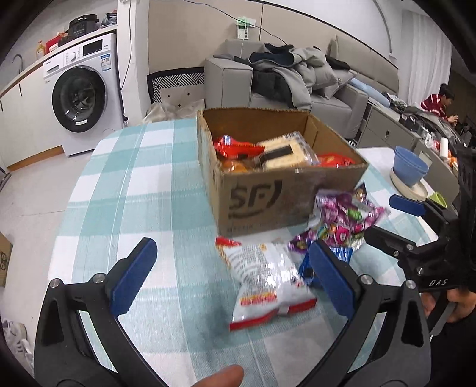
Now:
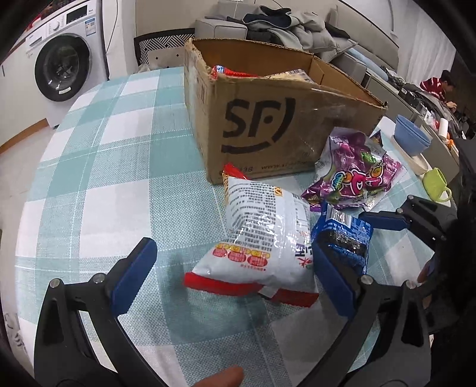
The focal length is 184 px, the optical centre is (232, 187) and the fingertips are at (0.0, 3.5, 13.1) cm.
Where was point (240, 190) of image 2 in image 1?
[238, 256]
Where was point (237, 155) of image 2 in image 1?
[240, 219]
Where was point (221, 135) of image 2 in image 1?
[228, 208]
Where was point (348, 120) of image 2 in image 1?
[330, 183]
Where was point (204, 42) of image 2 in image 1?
[213, 111]
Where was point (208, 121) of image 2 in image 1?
[219, 199]
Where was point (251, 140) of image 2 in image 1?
[250, 209]
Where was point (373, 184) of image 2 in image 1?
[356, 231]
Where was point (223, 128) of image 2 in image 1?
[229, 204]
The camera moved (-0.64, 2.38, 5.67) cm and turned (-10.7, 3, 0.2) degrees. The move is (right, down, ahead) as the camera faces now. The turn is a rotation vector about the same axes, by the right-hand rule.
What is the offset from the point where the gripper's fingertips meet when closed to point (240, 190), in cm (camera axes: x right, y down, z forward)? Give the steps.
Match in image 1: (238, 256)
Lens distortion: too large to triangulate
Estimated depth ≈ 12.4 cm
Right of the camera = (x - centre x) * depth / focal length = (240 - 232) * 12.4 / 184 = 0.5 cm
Down from the camera = (y - centre y) * depth / focal length = (190 - 187) * 12.4 / 184 = 0.2 cm
Offset = (right, down, depth) - fingertips = (0.5, 0.2, 12.4) - (0.0, 3.5, 13.1) = (0.5, -3.3, -0.7) cm
Between the fingers? no
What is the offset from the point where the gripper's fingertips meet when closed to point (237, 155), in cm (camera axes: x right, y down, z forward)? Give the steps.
Match in image 1: (240, 219)
Lens distortion: small
Corrected for the turn = (240, 219) rotated by (10.7, -3, -0.2) degrees = (230, 184)
Shift in y = 184 - 155 = 29 px
Pixels from centre = 184 - 187 = -3 px
Depth = (focal length * move down - pixels from centre * move ahead) / shift = (184 * 2.38 - (-3) * 5.67) / 29 = (437.92 - (-17.01)) / 29 = 454.93 / 29 = 15.7 cm
Right of the camera = (x - centre x) * depth / focal length = (237 - 232) * 15.7 / 184 = 0.4 cm
Down from the camera = (y - centre y) * depth / focal length = (155 - 187) * 15.7 / 184 = -2.7 cm
Offset = (right, down, depth) - fingertips = (0.4, -2.7, 15.7) - (0.0, 3.5, 13.1) = (0.4, -6.2, 2.6) cm
Between the fingers? no
